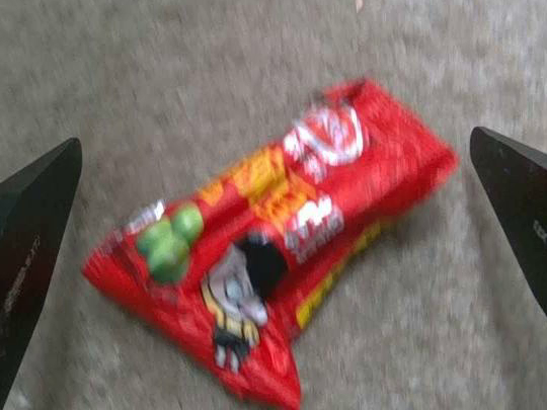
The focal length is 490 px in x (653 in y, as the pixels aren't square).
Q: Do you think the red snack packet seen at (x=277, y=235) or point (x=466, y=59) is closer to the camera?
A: the red snack packet seen at (x=277, y=235)
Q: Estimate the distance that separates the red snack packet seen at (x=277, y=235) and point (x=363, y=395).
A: 1.6 inches
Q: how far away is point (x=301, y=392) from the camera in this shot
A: 5.2 inches
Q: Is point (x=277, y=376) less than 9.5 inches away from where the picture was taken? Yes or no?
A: yes
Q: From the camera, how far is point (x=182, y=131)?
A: 5.6 inches
